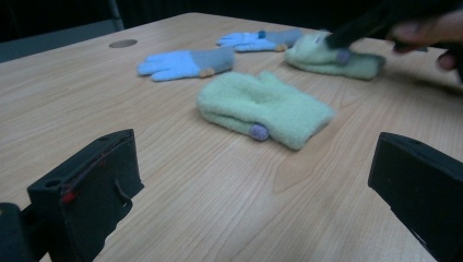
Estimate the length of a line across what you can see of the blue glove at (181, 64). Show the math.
Physical span: about 12.8 cm
Edges: (137, 68), (233, 60)
Span in pixels = sqrt((233 - 137)^2 + (68 - 60)^2) = 96 px
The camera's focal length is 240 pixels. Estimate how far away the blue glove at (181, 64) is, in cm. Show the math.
Depth = focal length * physical span / span in pixels = 240 * 12.8 / 96 = 32.0 cm
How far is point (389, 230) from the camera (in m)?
0.132
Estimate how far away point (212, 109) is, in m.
0.208
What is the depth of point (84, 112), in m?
0.245
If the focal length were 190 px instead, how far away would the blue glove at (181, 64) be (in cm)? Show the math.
Depth = focal length * physical span / span in pixels = 190 * 12.8 / 96 = 25.3 cm
